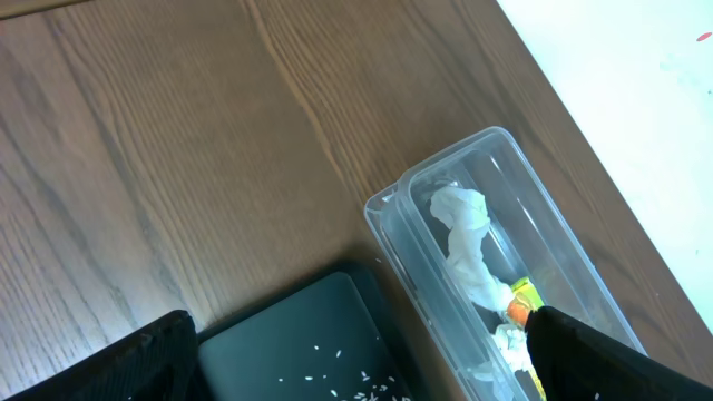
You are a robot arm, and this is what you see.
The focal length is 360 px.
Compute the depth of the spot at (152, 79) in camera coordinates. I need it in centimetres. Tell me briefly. Roughly 37.3 centimeters.
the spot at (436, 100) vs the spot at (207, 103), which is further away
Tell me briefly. Probably the spot at (436, 100).
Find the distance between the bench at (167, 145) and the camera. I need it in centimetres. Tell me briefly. Approximately 36.0 centimeters.
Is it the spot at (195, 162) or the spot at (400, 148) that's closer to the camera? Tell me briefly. The nearer one is the spot at (195, 162).
